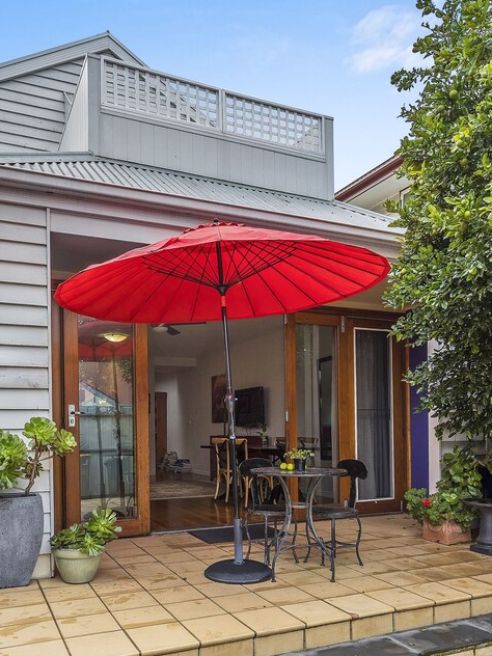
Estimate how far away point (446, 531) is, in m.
4.73
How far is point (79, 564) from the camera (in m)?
3.58
